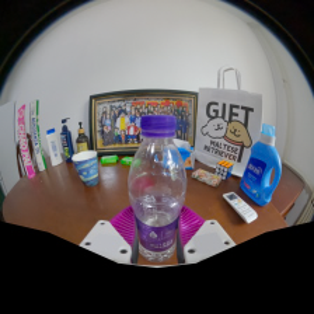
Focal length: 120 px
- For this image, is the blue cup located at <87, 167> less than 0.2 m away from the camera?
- no
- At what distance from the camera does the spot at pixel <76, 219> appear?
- As far as I can tell, the spot at pixel <76, 219> is 0.229 m from the camera.
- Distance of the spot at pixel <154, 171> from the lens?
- The spot at pixel <154, 171> lies at roughly 0.091 m from the camera.
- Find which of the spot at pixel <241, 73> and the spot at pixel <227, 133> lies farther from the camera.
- When the spot at pixel <241, 73> and the spot at pixel <227, 133> are compared by camera distance, the farther is the spot at pixel <241, 73>.
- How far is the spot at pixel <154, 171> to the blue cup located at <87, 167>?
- The distance of the spot at pixel <154, 171> from the blue cup located at <87, 167> is about 0.325 m.
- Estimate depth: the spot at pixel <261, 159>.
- The estimated depth of the spot at pixel <261, 159> from the camera is 0.254 m.
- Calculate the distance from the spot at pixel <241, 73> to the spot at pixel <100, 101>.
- The spot at pixel <100, 101> lies at a distance from the spot at pixel <241, 73> of about 1.047 m.
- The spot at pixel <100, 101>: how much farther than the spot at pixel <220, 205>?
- The offset in depth of the spot at pixel <100, 101> relative to the spot at pixel <220, 205> is 0.274 m.
